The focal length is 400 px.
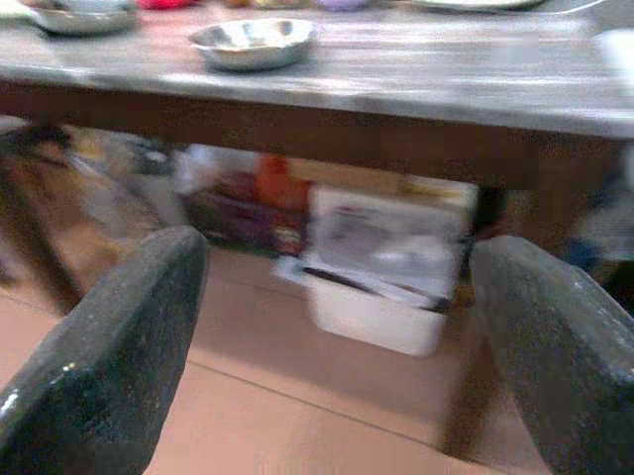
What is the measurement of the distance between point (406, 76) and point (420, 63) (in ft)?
0.168

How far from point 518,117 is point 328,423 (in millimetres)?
747

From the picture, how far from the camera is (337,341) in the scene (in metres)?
1.026

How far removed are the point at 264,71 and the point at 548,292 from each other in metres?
0.421

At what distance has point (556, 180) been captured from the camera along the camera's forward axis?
37.1cm

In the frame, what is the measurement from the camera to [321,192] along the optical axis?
1.027m

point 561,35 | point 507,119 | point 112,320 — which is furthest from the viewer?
point 561,35

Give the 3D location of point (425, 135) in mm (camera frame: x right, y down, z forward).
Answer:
(104, -96, 391)

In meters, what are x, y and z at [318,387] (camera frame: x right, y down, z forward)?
(0.001, 0.354, 0.930)

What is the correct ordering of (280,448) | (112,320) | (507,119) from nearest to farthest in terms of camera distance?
(112,320) < (507,119) < (280,448)

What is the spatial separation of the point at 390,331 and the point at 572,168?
25.54 inches

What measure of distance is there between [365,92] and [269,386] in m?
0.758

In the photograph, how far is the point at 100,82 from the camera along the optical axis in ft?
1.544

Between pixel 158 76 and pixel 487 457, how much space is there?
887mm

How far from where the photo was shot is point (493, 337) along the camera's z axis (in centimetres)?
9.1

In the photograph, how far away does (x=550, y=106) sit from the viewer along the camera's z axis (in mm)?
341

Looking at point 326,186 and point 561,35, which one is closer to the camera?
point 561,35

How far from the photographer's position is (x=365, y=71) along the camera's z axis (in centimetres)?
42.6

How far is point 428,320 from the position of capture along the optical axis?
86.0 cm

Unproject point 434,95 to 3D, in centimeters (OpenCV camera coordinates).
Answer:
(10.6, -12.7, 36.6)

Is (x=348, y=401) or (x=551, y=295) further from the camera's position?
(x=348, y=401)

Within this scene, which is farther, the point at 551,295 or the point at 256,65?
the point at 256,65

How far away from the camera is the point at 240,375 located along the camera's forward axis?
3.145ft
